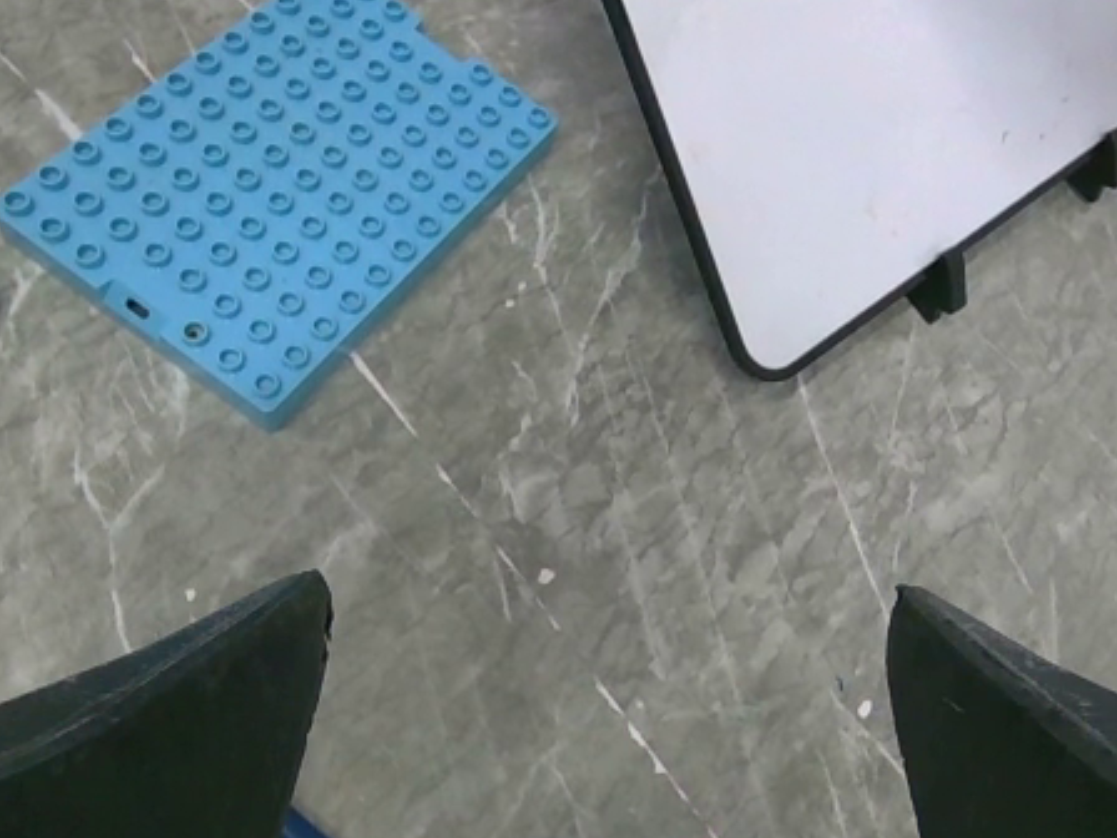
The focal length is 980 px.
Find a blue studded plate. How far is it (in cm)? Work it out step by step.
Position in the image: (278, 183)
Edges: (173, 70), (403, 295)
Apparent size = sqrt((403 - 173)^2 + (295 - 70)^2) = 322 px
Physical size: about 13.1 cm
Depth = focal length * physical size / apparent size = 980 * 13.1 / 322 = 39.9 cm
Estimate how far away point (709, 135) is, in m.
0.376
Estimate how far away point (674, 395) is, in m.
0.428
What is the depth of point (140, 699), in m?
0.096
